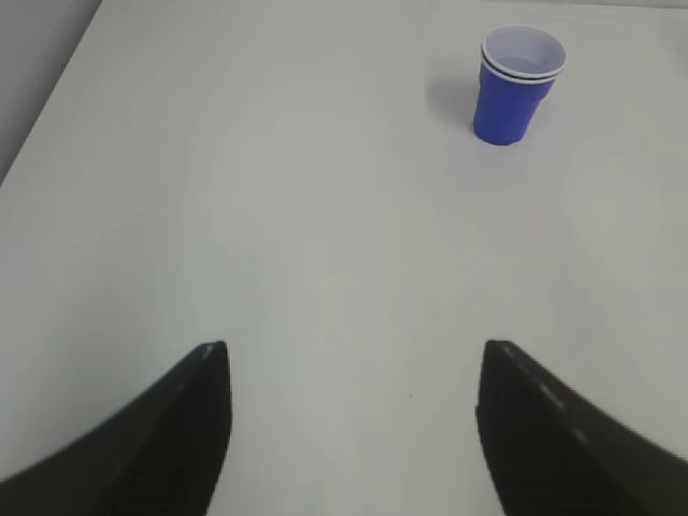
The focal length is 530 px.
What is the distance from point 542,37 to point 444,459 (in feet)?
1.207

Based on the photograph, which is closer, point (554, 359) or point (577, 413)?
point (577, 413)

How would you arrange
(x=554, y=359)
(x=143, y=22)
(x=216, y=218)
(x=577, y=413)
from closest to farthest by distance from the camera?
(x=577, y=413)
(x=554, y=359)
(x=216, y=218)
(x=143, y=22)

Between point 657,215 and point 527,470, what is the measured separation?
0.439 m

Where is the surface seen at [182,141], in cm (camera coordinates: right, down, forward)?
(-15.3, -9.4, 50.3)

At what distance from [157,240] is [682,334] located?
409mm

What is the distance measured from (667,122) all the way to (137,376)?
0.536 meters

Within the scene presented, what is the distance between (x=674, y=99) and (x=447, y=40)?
245 millimetres

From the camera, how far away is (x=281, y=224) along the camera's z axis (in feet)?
1.464

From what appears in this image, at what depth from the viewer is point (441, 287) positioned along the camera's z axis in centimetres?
41.3

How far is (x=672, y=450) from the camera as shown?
344 mm

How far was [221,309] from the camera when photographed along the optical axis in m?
0.397

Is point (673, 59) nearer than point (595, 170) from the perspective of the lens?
No

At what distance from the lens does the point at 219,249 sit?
429mm

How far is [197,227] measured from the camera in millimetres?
442

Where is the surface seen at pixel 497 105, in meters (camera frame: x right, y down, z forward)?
(0.136, -0.120, 0.472)

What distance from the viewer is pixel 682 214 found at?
1.512ft

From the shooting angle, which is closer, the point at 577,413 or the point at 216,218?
the point at 577,413

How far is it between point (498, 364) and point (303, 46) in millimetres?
549

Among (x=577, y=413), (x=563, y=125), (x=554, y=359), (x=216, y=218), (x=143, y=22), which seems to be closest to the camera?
(x=577, y=413)

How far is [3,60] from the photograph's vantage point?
1.599 ft

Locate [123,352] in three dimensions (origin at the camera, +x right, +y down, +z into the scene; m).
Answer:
(-0.156, 0.079, 0.376)

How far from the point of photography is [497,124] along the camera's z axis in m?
0.488
